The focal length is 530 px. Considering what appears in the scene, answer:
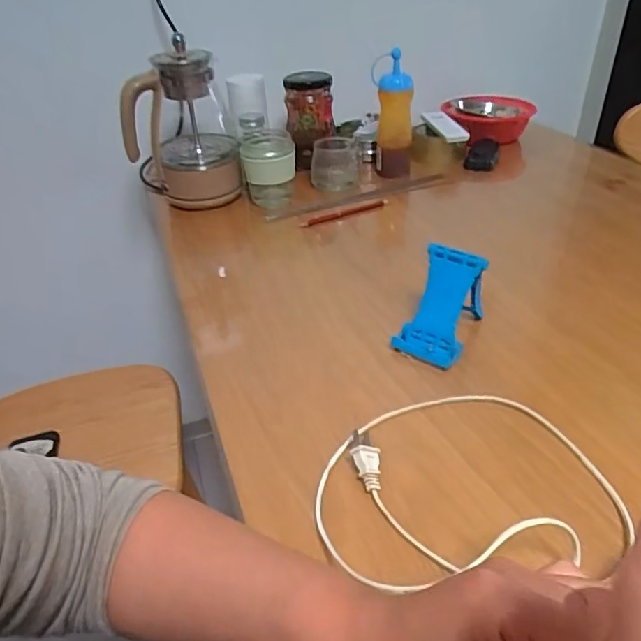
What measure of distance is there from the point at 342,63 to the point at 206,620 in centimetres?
87.9

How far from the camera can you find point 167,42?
0.836 m

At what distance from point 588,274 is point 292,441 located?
0.440 meters

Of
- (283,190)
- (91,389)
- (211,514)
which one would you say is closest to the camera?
(211,514)

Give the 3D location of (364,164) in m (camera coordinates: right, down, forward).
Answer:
(0.082, -0.289, 0.989)

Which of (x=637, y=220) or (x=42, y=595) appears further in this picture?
(x=637, y=220)

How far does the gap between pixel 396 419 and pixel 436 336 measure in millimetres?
108

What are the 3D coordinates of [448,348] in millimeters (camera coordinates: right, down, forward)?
(128, 28, 532)

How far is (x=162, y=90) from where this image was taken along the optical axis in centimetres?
74.8

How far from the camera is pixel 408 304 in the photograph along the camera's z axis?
627 millimetres

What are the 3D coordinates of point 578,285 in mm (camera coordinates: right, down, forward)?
(314, -42, 650)

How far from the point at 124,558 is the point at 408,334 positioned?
34.3 cm

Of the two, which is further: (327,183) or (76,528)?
(327,183)

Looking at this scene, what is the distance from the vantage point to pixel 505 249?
2.424 ft

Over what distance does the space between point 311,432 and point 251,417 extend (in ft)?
0.204

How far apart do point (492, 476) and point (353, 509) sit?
0.120m

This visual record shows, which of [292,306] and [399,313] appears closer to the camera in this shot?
[399,313]

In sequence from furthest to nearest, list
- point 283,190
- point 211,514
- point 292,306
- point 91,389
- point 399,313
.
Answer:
point 91,389, point 283,190, point 292,306, point 399,313, point 211,514

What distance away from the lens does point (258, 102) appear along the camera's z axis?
87.2cm

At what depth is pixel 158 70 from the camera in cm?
76.2

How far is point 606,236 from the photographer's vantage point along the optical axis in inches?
28.01

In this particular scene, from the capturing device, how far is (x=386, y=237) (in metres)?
0.809

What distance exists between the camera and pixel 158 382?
966 mm
